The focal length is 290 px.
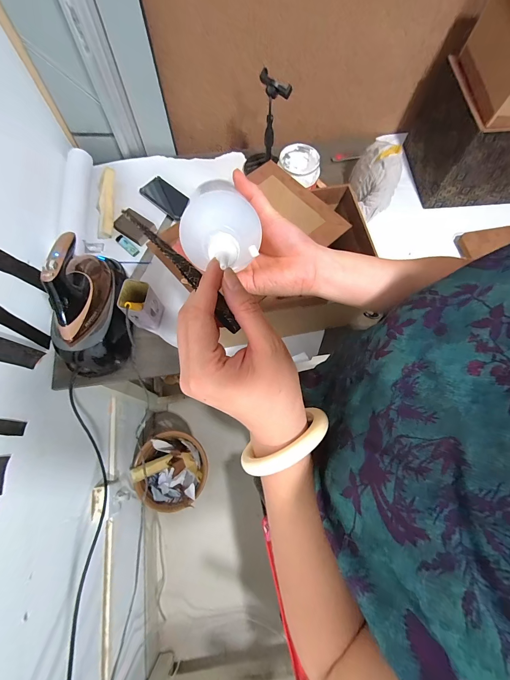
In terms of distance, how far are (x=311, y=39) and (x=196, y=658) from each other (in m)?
1.942

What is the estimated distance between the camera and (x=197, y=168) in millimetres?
912

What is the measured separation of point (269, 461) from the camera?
0.211 m

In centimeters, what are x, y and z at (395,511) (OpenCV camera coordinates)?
(8.1, 9.9, 16.6)

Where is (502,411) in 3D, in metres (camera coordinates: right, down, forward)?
(0.135, 0.039, 0.157)

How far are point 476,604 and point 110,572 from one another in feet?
3.398

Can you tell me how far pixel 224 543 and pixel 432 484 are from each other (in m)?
1.292

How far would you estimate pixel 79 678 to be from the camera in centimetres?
68.4

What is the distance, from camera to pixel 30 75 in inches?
28.69

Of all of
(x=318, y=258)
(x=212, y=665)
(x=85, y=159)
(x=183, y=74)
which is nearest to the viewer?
(x=318, y=258)

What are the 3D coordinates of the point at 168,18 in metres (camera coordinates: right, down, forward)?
(-0.201, -0.745, 0.667)

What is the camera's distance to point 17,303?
2.001ft

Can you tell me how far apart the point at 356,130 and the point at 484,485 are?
1169 millimetres

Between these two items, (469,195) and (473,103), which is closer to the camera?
(473,103)

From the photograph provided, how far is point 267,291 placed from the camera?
310 mm

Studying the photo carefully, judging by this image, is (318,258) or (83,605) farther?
(83,605)

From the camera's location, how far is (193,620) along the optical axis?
3.387ft

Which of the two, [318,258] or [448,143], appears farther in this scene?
[448,143]

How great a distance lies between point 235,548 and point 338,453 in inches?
48.28

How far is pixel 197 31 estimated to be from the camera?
2.281 feet

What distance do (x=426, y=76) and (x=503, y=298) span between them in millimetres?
1055

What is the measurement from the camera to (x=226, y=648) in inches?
40.88

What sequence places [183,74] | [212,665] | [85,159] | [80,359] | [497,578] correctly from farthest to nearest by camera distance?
[212,665]
[85,159]
[183,74]
[80,359]
[497,578]
